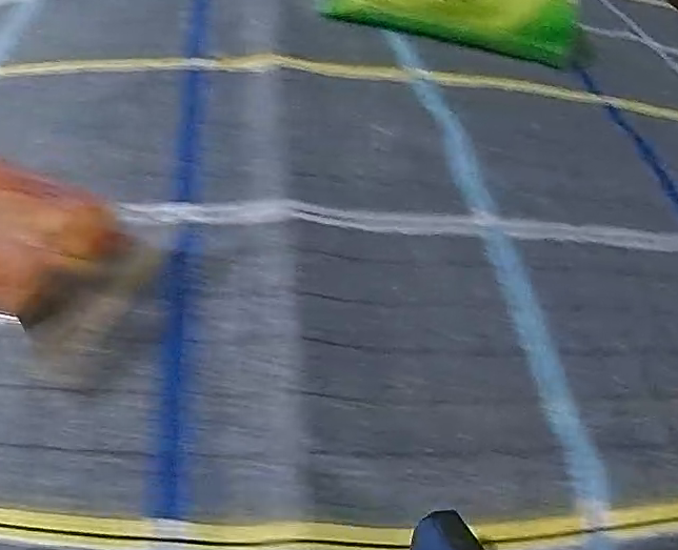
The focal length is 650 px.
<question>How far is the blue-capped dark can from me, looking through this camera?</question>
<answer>No blue-capped dark can in view</answer>
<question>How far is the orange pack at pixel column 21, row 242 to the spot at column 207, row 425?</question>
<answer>0.071 m</answer>
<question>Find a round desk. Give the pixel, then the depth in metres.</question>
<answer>Not visible</answer>
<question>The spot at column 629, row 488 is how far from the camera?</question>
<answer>0.153 m</answer>
